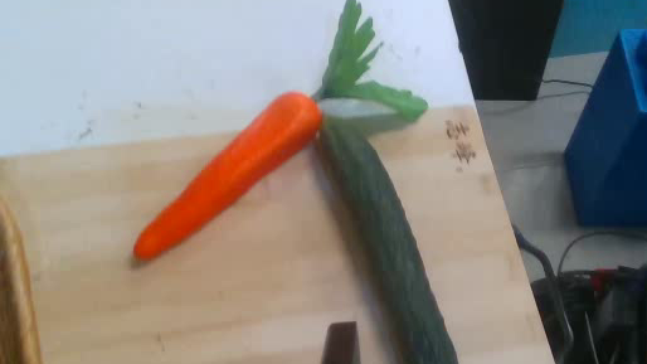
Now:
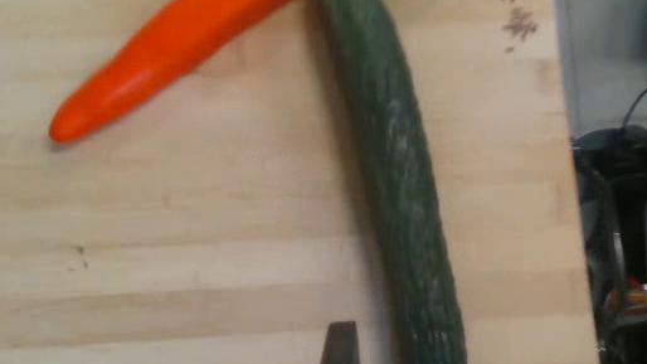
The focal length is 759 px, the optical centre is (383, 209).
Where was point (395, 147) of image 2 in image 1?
[389, 230]
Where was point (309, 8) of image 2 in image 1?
[314, 153]
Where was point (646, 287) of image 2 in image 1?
out of view
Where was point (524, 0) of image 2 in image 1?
[464, 138]
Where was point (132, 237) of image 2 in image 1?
[196, 320]
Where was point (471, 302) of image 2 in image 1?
[458, 344]
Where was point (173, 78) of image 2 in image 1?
[220, 206]
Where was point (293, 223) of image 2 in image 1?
[318, 300]
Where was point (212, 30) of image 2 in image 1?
[248, 170]
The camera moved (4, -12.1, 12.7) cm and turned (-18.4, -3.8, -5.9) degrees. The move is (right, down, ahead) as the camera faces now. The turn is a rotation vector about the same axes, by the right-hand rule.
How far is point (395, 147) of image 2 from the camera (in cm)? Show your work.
Match in image 1: (389, 230)
Lens distortion: small
Corrected for the turn = (389, 230) rotated by (18.4, 3.8, 5.9) degrees = (452, -17)
Parallax in y = -17 - 147 = -164 px
Pixels from centre = -17 - 209 = -226 px
Depth = (focal length * move down - pixels from centre * move ahead) / parallax = (759 * (-12.1) - (-226) * 12.7) / (-164) = (-9183.9 - (-2870.2)) / (-164) = -6313.7 / (-164) = 38.5 cm
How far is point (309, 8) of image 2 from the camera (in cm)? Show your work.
Match in image 1: (314, 153)
Lens distortion: small
Corrected for the turn = (314, 153) rotated by (18.4, 3.8, 5.9) degrees = (381, -111)
Parallax in y = -111 - 8 = -119 px
Pixels from centre = -111 - 209 = -320 px
Depth = (focal length * move down - pixels from centre * move ahead) / parallax = (759 * (-12.1) - (-320) * 12.7) / (-119) = (-9183.9 - (-4064)) / (-119) = -5119.9 / (-119) = 43.0 cm
